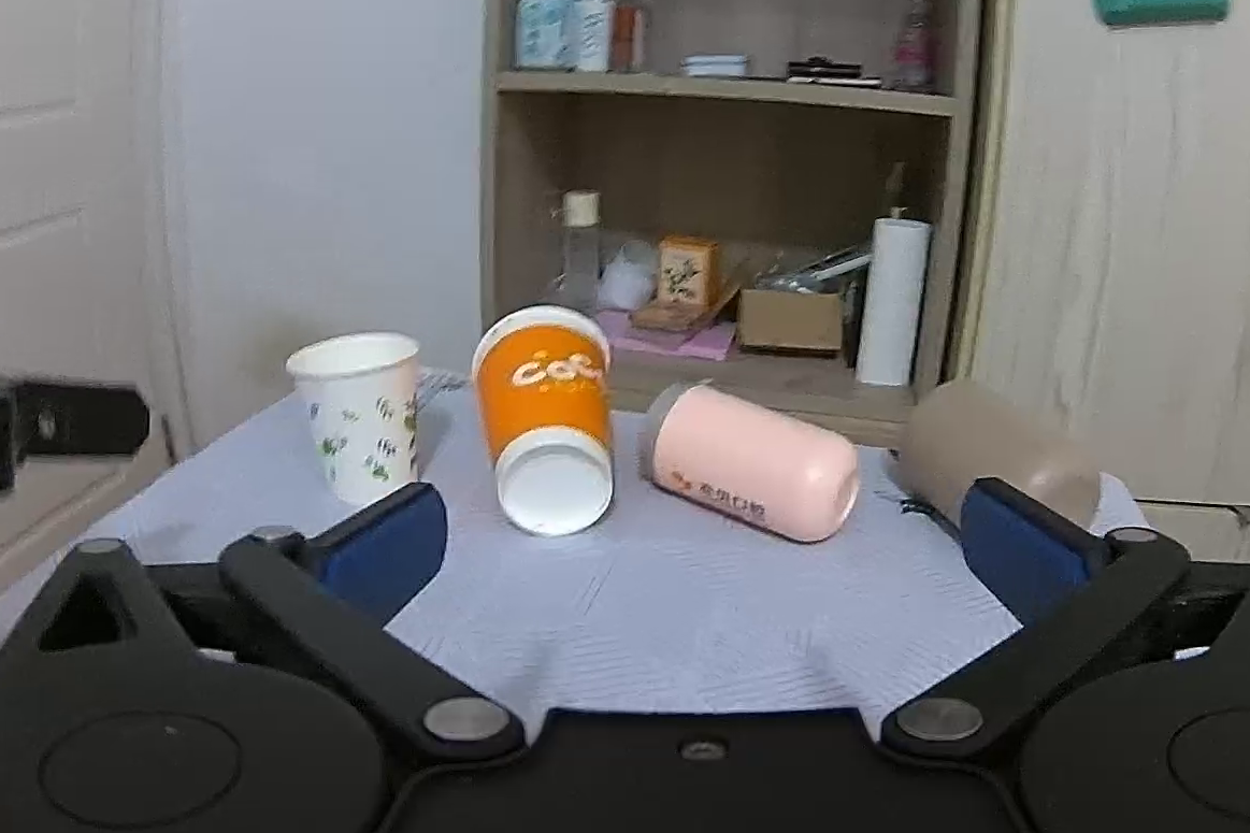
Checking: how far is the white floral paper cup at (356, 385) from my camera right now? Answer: 15.1 inches
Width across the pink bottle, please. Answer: 2.3 inches
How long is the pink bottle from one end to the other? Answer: 4.7 inches
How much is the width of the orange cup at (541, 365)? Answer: 2.8 inches
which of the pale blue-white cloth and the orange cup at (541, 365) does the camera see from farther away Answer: the orange cup
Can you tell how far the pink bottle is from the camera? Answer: 16.0 inches
